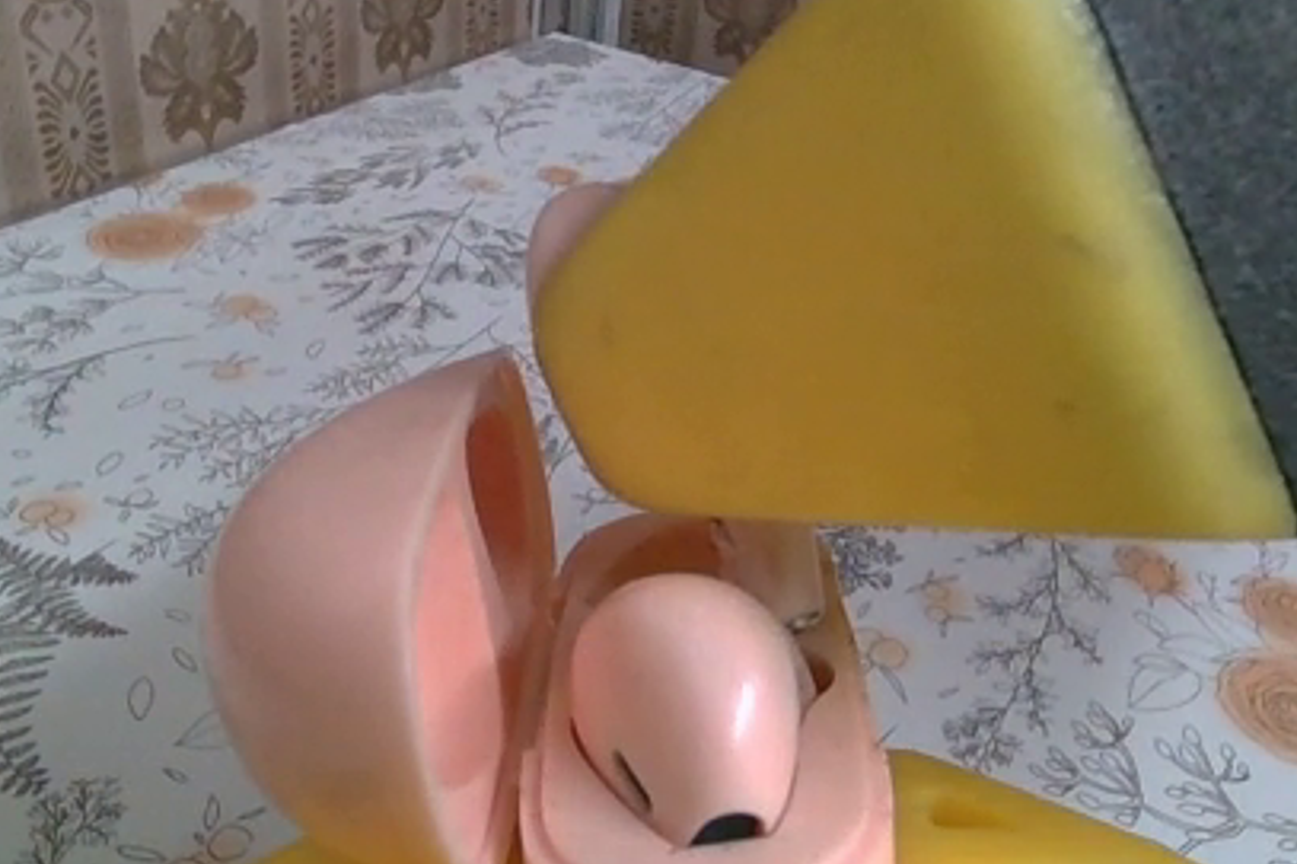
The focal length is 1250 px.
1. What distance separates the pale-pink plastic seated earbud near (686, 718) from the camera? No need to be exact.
6 cm.
